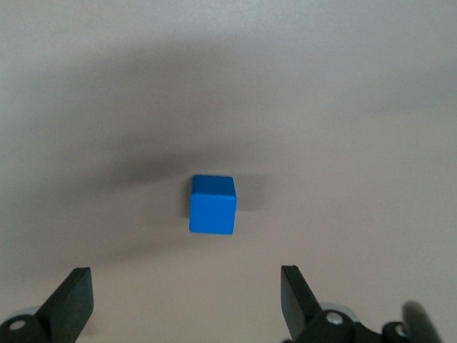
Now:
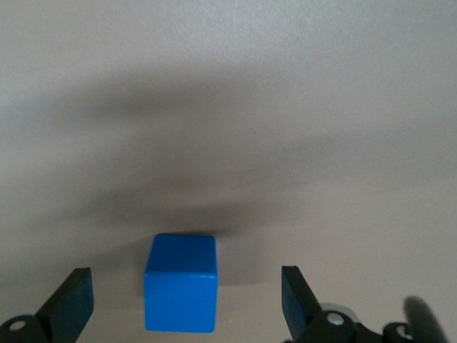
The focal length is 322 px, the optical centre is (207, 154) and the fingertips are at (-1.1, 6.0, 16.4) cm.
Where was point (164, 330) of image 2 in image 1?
[201, 230]
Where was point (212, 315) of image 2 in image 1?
[232, 222]
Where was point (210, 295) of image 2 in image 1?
[230, 209]
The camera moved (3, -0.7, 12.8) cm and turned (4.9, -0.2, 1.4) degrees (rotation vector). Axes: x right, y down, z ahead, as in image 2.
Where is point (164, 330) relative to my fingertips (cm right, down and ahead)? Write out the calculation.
In image 1: (201, 230)
Lens distortion: small
Without the rotation = (201, 230) rotated by (-4.9, 0.2, -1.4) degrees = (204, 260)
Parallax in y = 260 - 330 = -70 px
Pixels from centre = 260 - 154 = 106 px
Depth = (focal length × move down - pixels from centre × move ahead) / parallax = (322 × (-0.7) - 106 × 12.8) / (-70) = (-225.4 - 1356.8) / (-70) = -1582.2 / (-70) = 22.6 cm
Right of the camera ≈ -3.1 cm
Down from the camera ≈ 12.5 cm
From the fingertips = (right, down, depth) - fingertips = (-3.1, 12.5, 22.6) - (-1.1, 6.0, 16.4) = (-2.0, 6.5, 6.2) cm
Between the fingers? no
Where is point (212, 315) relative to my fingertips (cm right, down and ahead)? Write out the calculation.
In image 1: (232, 222)
Lens distortion: small
Without the rotation = (232, 222) rotated by (-4.9, 0.2, -1.4) degrees = (236, 251)
Parallax in y = 251 - 315 = -64 px
Pixels from centre = 251 - 154 = 97 px
Depth = (focal length × move down - pixels from centre × move ahead) / parallax = (322 × (-0.7) - 97 × 12.8) / (-64) = (-225.4 - 1241.6) / (-64) = -1467 / (-64) = 22.9 cm
Right of the camera = (x - centre x) × depth / focal length = (212 - 207) × 22.9 / 322 = 0.4 cm
Down from the camera = (y - centre y) × depth / focal length = (315 - 154) × 22.9 / 322 = 11.4 cm
From the fingertips = (right, down, depth) - fingertips = (0.4, 11.4, 22.9) - (-1.1, 6.0, 16.4) = (1.5, 5.4, 6.5) cm
Between the fingers? no
